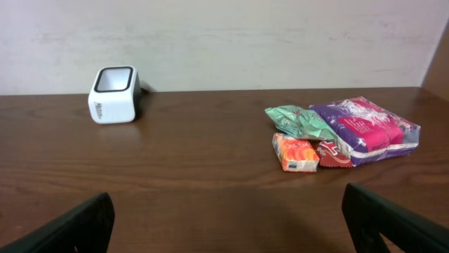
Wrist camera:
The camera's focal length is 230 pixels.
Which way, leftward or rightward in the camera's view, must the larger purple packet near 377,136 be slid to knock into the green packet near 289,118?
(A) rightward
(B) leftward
(B) leftward
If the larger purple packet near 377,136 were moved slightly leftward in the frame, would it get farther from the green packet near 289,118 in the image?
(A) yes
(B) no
(B) no
